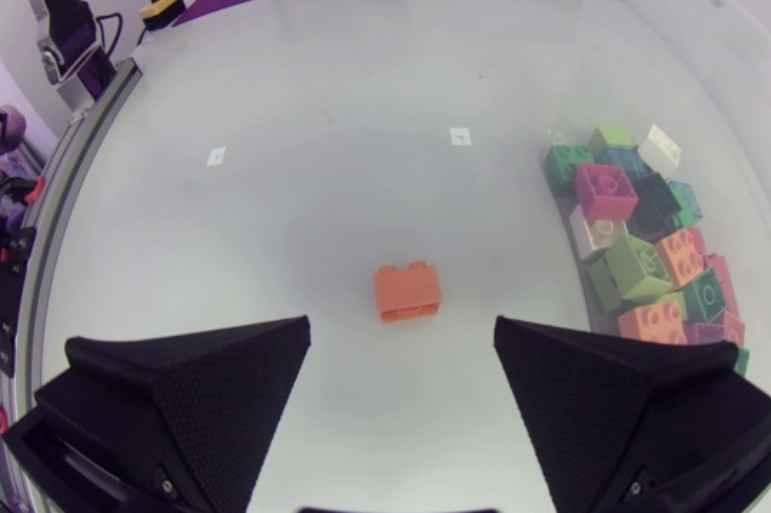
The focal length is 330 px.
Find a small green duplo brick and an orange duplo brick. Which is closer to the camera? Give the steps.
Small green duplo brick: at (567, 156), depth ≈ 18.4 cm
Orange duplo brick: at (408, 292), depth ≈ 15.3 cm
Depths: 15.3 < 18.4
Answer: orange duplo brick
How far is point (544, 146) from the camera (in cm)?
23.3
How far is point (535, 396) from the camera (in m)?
0.07
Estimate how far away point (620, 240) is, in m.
0.14
